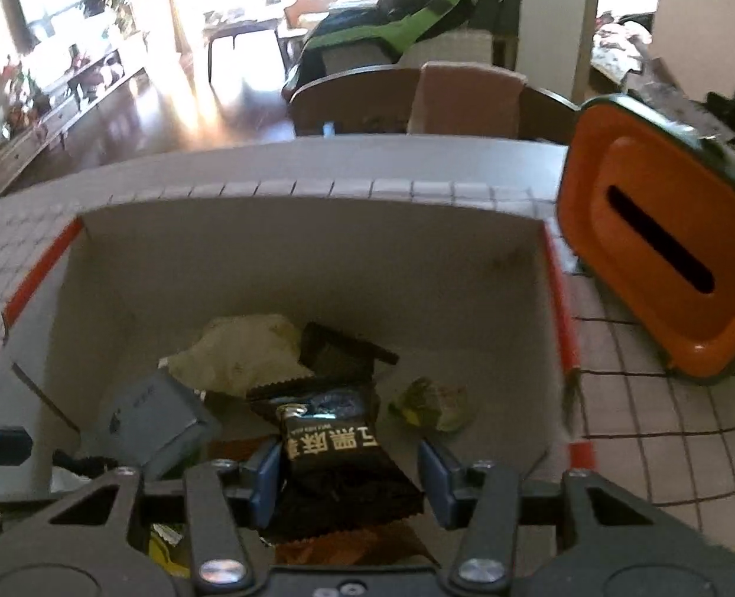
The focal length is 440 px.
Q: For the black snack packet @ (334, 443) and the spot at (590, 501), which is farther from the camera?
A: The black snack packet @ (334, 443)
Q: So is the spot at (80, 110) further from the camera than 570 centimeters, would you say? Return a boolean.
A: False
Q: distance camera the spot at (563, 81)
A: Around 172.0 centimeters
Q: Need to know the nearer one: the spot at (269, 17) or the spot at (437, 240).
A: The spot at (437, 240)
Q: the spot at (163, 191) further from lens than the spot at (48, 42)
Return a boolean.
A: False
